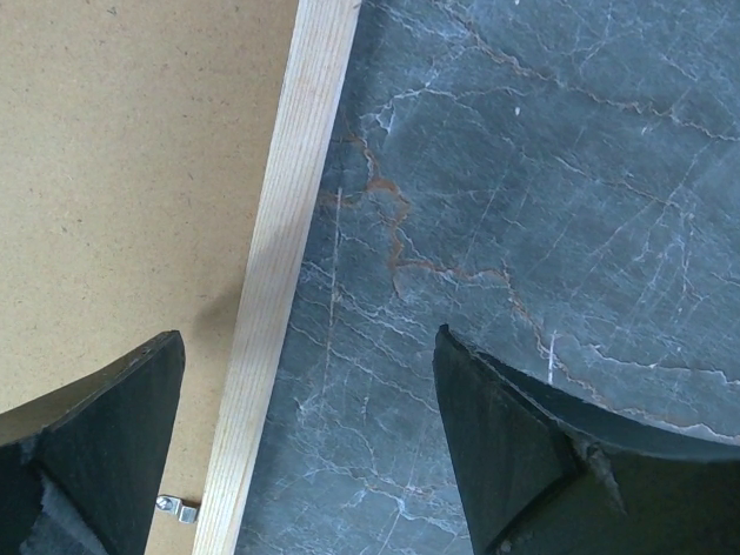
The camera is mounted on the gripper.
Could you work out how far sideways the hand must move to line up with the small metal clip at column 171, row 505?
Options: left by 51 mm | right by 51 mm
left by 51 mm
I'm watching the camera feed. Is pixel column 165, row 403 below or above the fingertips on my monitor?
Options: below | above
below
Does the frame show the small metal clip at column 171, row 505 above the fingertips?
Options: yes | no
no
